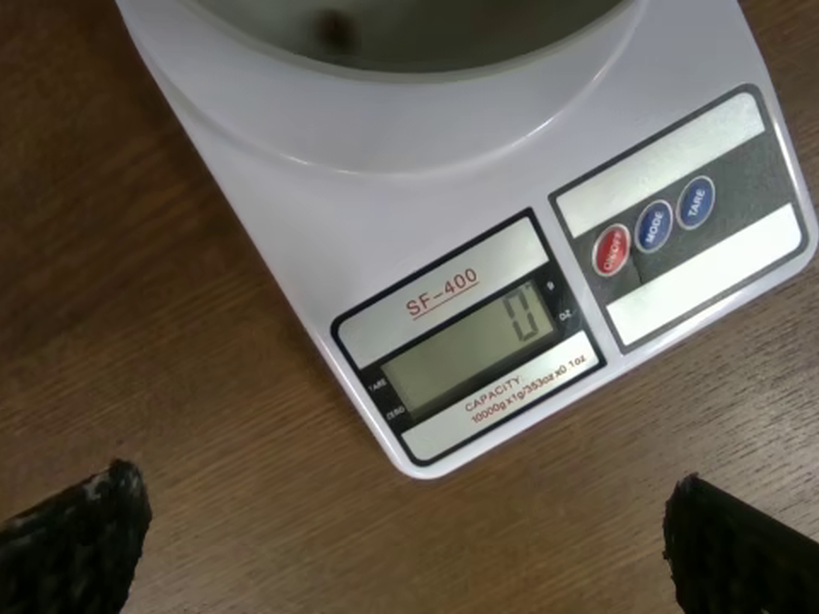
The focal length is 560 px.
[INFO] the scale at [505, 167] axial distance ahead of gripper: 0.088 meters
[INFO] sideways alignment to the scale: 0.026 meters right
